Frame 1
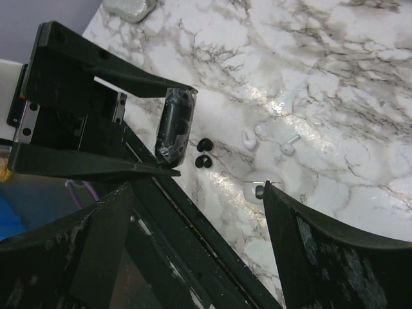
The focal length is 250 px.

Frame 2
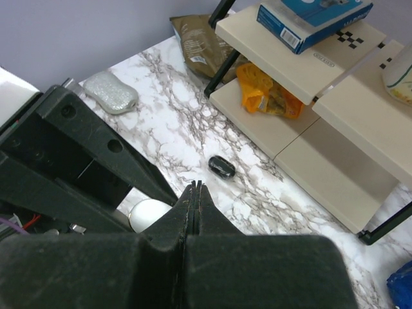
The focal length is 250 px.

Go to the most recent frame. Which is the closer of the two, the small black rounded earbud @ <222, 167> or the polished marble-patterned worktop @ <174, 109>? small black rounded earbud
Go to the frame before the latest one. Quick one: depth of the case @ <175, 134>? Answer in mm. 197
